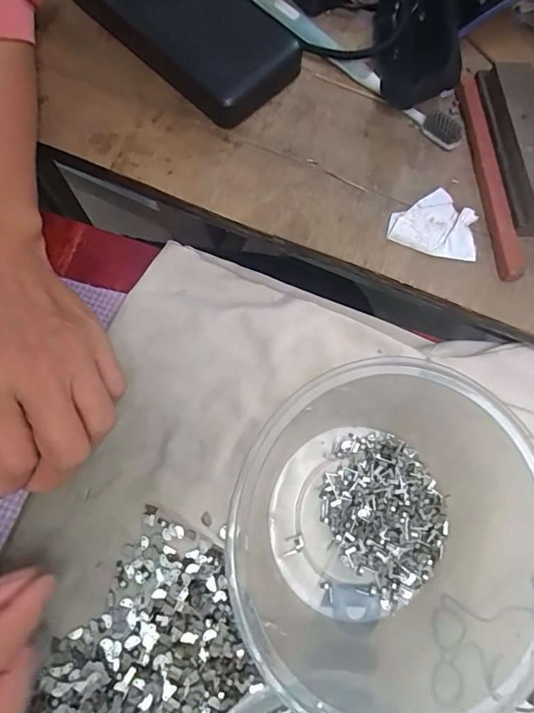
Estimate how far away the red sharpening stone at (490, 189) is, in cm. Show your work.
Edge pixels: (465, 72), (514, 280)
Actual span ≈ 13.6 cm
Span in the image = sqrt((514 - 465)^2 + (280 - 72)^2) = 214 px
Focal length ≈ 480 px
Depth = focal length * actual span / span in the image = 480 * 13.6 / 214 = 30.5 cm
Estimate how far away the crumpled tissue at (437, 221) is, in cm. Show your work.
Edge pixels: (389, 219), (477, 219)
Actual span ≈ 5.4 cm
Span in the image = 477 - 389 = 88 px
Depth = focal length * actual span / span in the image = 480 * 5.4 / 88 = 29.5 cm
